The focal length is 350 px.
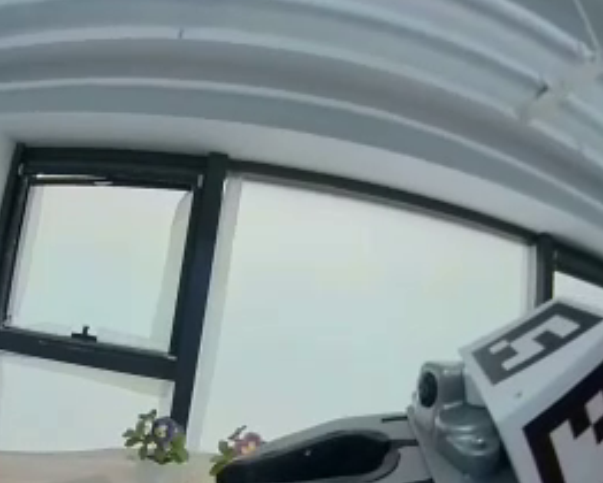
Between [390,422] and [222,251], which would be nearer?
[390,422]

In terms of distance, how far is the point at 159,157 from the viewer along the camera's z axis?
1398 millimetres

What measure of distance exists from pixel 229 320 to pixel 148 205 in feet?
1.934

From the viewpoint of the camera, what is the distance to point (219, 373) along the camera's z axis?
1.295 m

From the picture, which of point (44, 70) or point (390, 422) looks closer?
point (390, 422)

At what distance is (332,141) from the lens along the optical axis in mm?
1305

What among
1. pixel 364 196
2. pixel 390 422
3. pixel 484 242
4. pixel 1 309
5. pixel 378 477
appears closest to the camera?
pixel 378 477

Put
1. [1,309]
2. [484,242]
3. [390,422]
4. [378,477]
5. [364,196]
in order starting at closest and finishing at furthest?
[378,477] → [390,422] → [1,309] → [364,196] → [484,242]

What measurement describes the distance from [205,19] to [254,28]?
0.145 metres

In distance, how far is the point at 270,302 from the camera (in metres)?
1.420

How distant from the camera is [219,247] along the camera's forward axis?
1.403 meters

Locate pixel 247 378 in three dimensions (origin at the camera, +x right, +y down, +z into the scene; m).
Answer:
(-0.196, 0.544, 1.319)

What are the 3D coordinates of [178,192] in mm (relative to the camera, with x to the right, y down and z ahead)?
(-496, -222, 1414)

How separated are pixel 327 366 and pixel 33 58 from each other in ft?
5.702

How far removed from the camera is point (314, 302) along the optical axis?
1.468 metres

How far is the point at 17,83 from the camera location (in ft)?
3.533

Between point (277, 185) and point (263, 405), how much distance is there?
932mm

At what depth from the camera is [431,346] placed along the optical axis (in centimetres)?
156.4

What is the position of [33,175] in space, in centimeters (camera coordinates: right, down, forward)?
(-112.1, -35.7, 124.3)

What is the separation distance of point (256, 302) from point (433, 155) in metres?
0.881

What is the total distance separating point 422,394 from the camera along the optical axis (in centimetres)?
17.9

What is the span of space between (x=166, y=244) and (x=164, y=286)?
0.173m

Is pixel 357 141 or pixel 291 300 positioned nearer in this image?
pixel 357 141
